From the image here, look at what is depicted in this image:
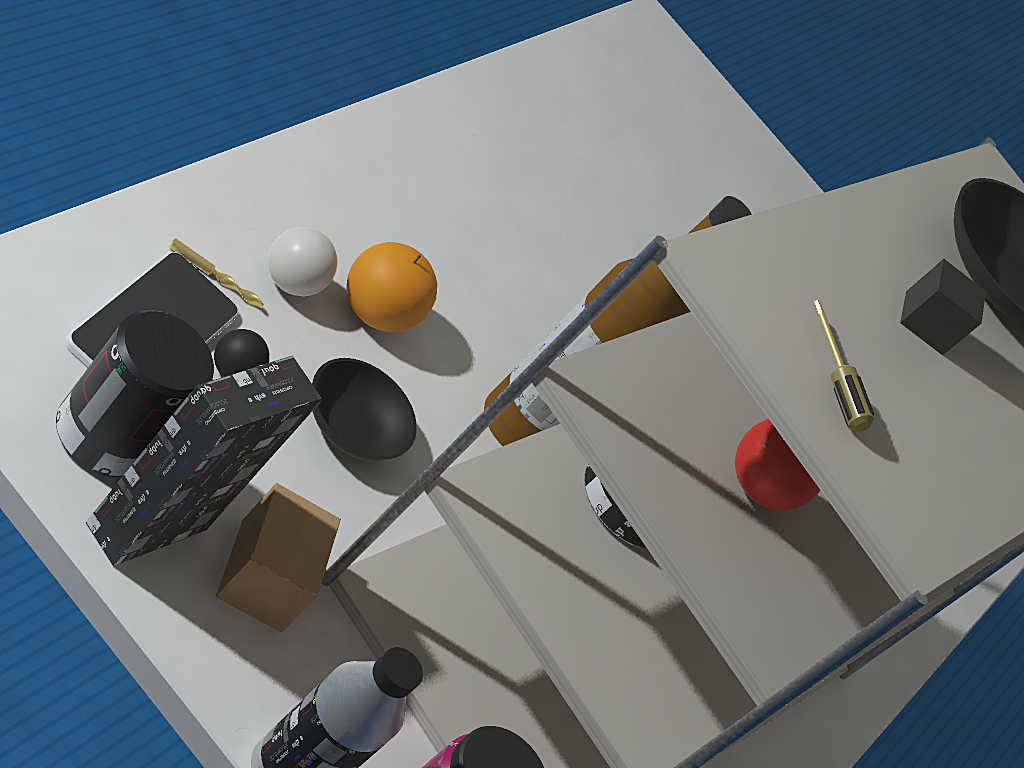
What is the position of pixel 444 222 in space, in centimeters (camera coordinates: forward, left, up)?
(183.8, 6.1, 14.7)

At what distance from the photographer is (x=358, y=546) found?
147.0cm

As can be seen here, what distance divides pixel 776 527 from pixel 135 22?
2.11 metres

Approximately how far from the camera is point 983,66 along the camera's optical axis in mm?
4933

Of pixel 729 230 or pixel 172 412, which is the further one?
pixel 172 412

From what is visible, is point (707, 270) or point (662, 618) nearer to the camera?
point (707, 270)

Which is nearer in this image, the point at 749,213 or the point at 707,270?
the point at 707,270

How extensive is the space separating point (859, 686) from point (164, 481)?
2.395 feet

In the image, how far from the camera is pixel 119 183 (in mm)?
2983

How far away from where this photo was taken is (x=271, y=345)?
5.310 feet

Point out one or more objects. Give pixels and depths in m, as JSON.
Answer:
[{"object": "screwdriver", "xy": [847, 384], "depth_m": 1.244}, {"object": "can", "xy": [132, 390], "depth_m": 1.377}]

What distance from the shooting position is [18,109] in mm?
2951

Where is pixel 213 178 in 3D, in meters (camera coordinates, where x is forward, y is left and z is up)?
(1.694, 0.250, 0.172)

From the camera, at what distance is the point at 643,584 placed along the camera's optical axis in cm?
147.6

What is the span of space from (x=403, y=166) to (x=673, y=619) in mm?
573

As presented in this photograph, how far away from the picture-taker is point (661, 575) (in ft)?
4.90

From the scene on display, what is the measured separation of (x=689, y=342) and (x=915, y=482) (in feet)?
0.80

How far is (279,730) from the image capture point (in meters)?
1.35
